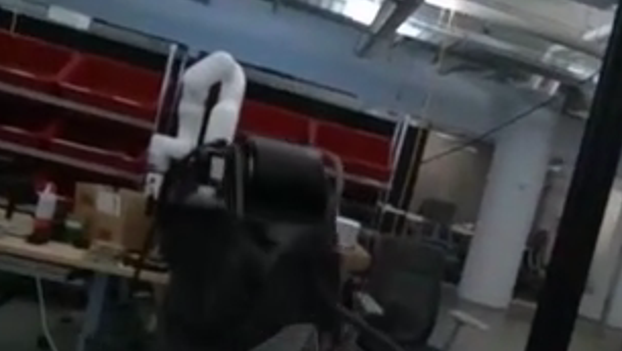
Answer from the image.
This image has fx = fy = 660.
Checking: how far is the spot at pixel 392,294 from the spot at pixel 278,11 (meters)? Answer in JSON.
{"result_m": 2.37}
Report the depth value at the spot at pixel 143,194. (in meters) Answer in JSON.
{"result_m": 3.03}
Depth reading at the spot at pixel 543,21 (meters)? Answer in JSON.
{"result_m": 4.35}
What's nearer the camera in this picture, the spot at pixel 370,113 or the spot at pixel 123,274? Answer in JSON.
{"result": "spot at pixel 123,274"}
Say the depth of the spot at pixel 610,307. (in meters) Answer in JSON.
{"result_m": 4.71}
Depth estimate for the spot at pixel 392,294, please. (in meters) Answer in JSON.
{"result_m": 3.59}
